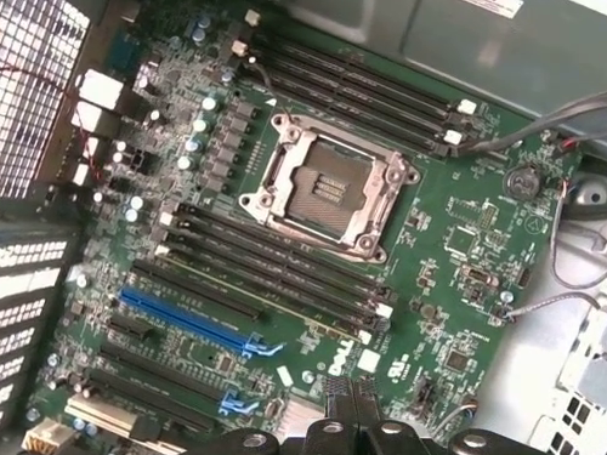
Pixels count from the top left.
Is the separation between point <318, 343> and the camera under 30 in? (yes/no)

yes

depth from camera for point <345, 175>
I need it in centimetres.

31.0 cm

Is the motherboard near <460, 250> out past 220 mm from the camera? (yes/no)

yes

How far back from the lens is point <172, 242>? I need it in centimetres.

31.2 cm

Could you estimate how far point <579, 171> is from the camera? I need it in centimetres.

31.7 cm

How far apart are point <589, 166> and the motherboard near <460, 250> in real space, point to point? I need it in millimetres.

107 mm

